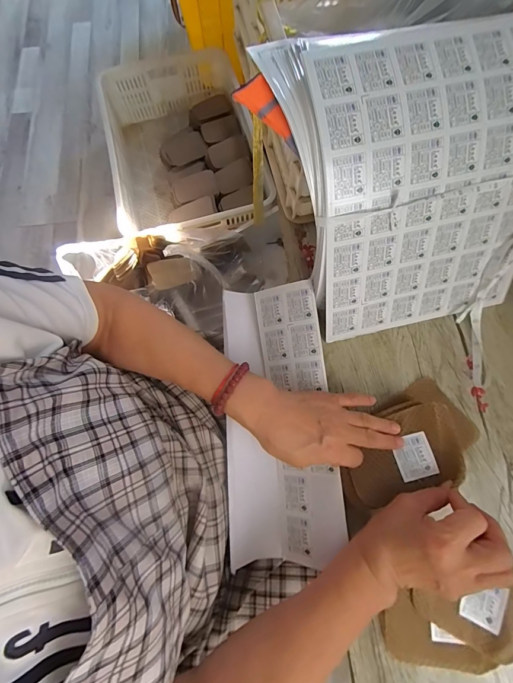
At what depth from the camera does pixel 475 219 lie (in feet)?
1.207

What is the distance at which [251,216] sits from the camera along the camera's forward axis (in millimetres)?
936

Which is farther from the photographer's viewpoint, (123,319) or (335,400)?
(335,400)

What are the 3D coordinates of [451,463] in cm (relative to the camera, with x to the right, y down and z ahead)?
(21.0, 12.8, 37.8)

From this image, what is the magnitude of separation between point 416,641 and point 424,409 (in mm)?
238

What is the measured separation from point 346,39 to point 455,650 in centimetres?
62.7

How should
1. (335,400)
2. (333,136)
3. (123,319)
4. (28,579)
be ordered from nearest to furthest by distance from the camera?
1. (28,579)
2. (333,136)
3. (123,319)
4. (335,400)

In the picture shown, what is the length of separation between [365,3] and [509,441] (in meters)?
0.681

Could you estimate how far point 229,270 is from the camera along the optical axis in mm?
800

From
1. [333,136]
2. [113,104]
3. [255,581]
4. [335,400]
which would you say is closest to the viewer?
[333,136]

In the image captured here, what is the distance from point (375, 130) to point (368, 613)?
456 millimetres

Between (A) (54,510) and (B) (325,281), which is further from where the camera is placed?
(B) (325,281)

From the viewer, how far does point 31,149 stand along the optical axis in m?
1.251

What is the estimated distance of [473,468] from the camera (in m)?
0.422

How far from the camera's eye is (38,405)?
208 mm

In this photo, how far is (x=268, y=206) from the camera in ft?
3.026

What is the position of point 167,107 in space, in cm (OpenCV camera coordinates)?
(-35.6, -94.5, 124.2)

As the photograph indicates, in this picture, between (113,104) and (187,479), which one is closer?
(187,479)

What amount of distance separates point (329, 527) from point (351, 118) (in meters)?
0.429

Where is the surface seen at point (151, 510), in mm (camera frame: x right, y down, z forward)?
(-81, 126, 270)

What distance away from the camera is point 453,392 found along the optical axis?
44.4cm

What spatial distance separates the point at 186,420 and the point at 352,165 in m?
0.325

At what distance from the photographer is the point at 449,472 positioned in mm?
377
